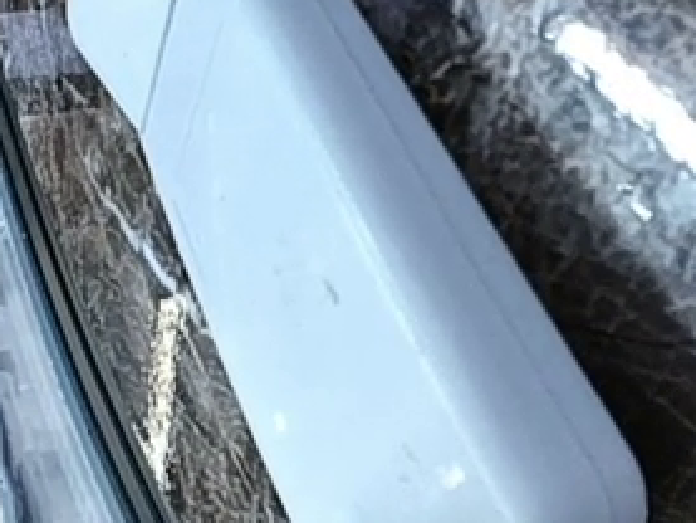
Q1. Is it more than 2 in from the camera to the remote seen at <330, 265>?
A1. yep

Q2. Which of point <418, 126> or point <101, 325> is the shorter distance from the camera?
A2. point <418, 126>

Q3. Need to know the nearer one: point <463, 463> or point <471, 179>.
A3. point <463, 463>

